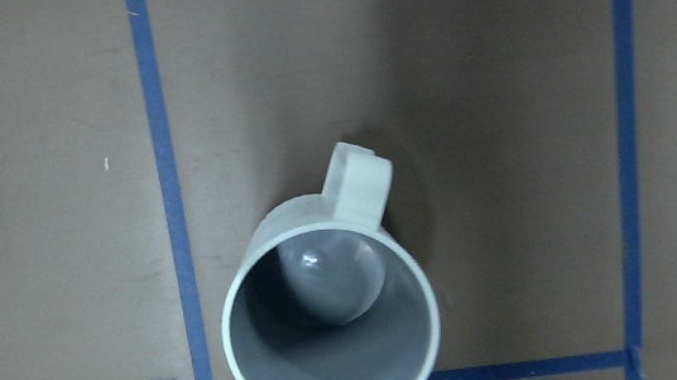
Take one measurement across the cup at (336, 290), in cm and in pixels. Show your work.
Actual size ≈ 7.6 cm
Endpoints: (222, 329), (417, 264)
Size in pixels = √((417 - 222)² + (329 - 264)²) = 206 px
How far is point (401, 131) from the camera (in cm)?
30.2
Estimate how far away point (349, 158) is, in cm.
22.5
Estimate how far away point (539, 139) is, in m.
0.30
